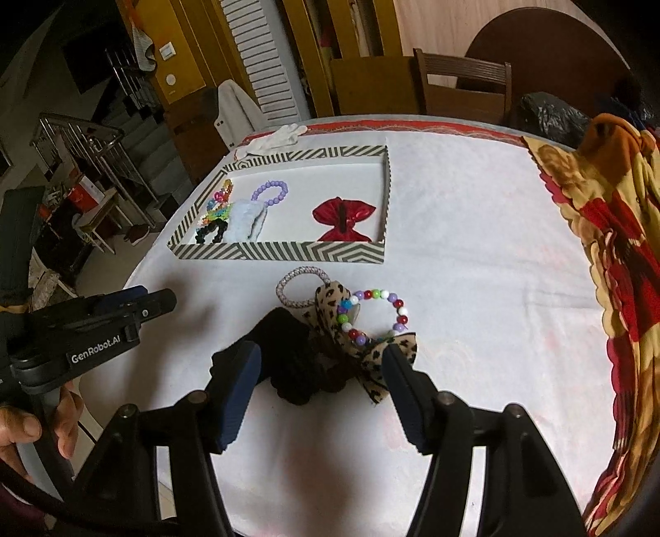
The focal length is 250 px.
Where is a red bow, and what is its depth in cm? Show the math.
Position in the image: (340, 213)
Edges: (314, 218), (365, 219)
Apparent span = sqrt((365 - 314)^2 + (219 - 218)^2) = 51 px
Real span: about 7.0 cm
Distance = focal length * real span / apparent span = 250 * 7.0 / 51 = 34.3 cm
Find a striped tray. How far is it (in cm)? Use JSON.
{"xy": [342, 252], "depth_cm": 27.7}
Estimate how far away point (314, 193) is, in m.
0.38
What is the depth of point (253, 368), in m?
0.10
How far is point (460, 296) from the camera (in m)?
0.24
